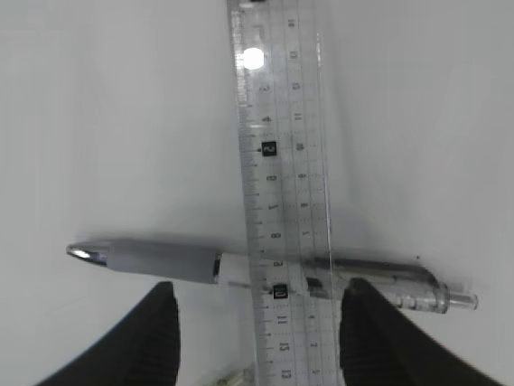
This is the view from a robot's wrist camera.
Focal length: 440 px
What is the forward (approach-axis) distance from the jaw tips to the pen at pixel [240, 268], in millimetres? Answer in JSON.
Answer: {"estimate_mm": 35}
